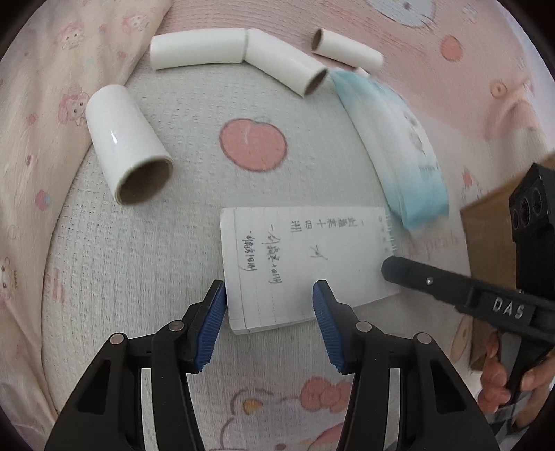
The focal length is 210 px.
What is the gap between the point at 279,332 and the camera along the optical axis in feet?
0.43

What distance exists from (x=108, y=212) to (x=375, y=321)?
221 mm

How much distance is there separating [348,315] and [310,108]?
195mm

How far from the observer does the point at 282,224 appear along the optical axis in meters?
0.15

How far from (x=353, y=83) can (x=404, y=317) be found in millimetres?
230

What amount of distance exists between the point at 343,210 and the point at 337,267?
1.81 inches

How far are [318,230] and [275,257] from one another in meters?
0.04

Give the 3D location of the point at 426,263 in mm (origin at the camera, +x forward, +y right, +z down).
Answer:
(177, 155, 33)

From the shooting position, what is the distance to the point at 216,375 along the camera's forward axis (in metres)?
0.11

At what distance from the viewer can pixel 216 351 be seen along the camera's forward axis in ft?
0.38

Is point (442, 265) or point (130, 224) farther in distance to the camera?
point (442, 265)

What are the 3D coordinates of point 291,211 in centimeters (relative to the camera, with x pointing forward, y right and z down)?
(15.2, 1.1, -1.4)

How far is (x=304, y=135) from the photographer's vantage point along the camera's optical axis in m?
0.18

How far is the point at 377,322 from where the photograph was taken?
14.7 cm

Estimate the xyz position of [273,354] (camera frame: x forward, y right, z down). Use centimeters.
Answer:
(12.4, -0.1, 8.1)

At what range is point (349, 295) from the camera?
0.479 feet

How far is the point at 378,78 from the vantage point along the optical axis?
24.8 cm

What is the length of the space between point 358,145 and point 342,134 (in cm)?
1.9

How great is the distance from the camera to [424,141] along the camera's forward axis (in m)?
0.16

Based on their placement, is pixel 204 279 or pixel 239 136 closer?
pixel 204 279

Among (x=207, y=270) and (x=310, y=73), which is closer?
(x=207, y=270)
